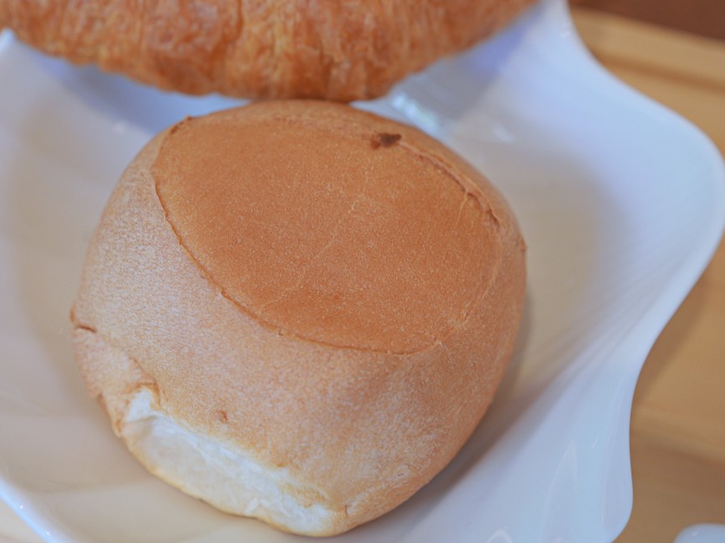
Prompt: Depth reading at the round bread roll at (x=297, y=311), in metres?
Response: about 0.195 m

Prompt: Does the camera see the surface at (x=537, y=190) from a shorter distance than the surface at (x=271, y=423)? Answer yes or no.
Response: no

Prompt: Please report the distance between the lens and the surface at (x=314, y=142). Answer in metres.
Response: about 0.220 m

Prompt: Where along the depth axis is the surface at (x=136, y=1), counting from the camera, in metres?
Response: about 0.243 m

Prompt: Please estimate how far the surface at (x=271, y=423) lies from the round bread roll at (x=297, y=311). Answer in metres.
Response: about 0.020 m

